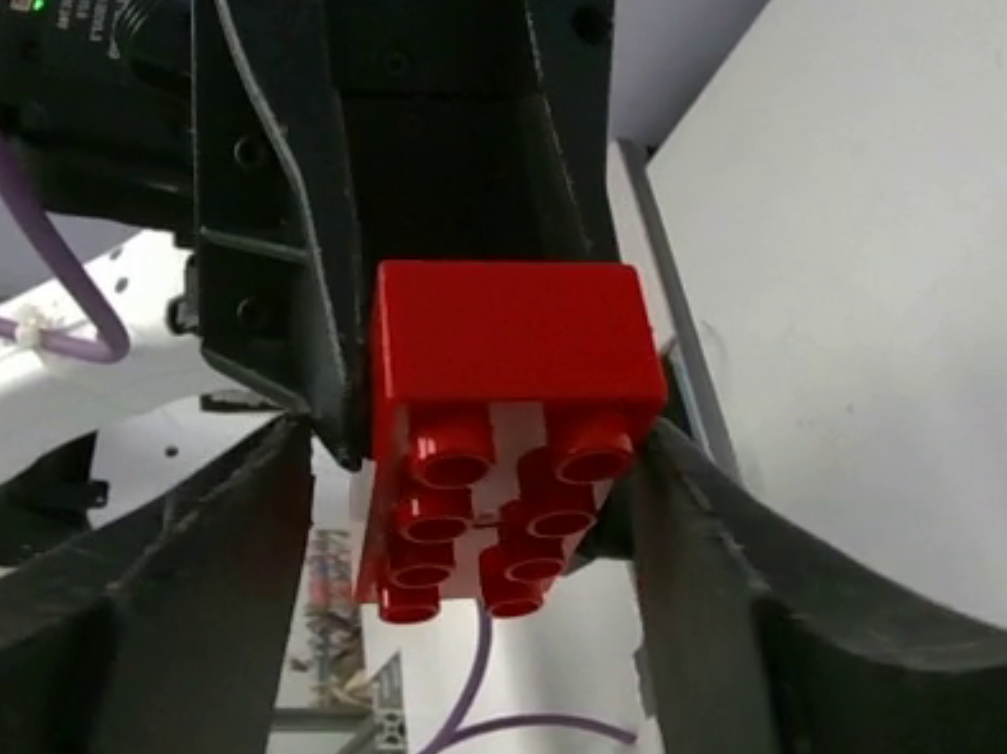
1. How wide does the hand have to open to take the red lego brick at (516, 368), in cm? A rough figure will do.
3cm
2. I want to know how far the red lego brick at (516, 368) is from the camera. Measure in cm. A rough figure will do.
11cm
